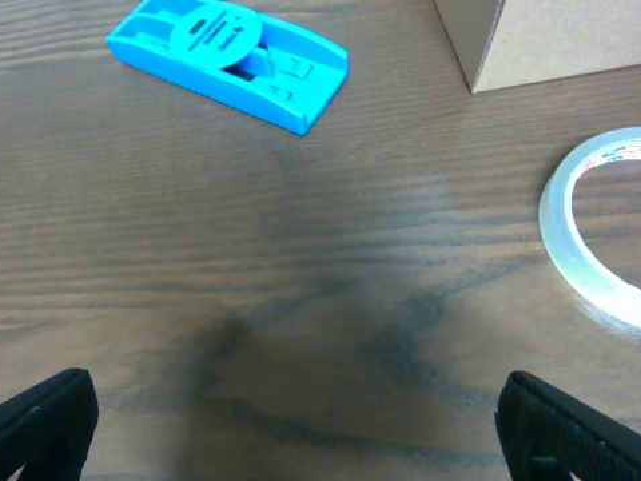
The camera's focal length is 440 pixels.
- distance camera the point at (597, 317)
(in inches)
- Estimated at 7.3 in.
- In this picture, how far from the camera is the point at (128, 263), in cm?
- The depth is 20.8 cm.
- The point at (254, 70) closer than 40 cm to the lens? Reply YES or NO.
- YES.
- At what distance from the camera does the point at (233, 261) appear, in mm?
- Approximately 205 mm.
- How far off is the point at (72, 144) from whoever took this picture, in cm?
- 24.2 cm or so.
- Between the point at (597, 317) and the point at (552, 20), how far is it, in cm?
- Just about 13.9 cm.
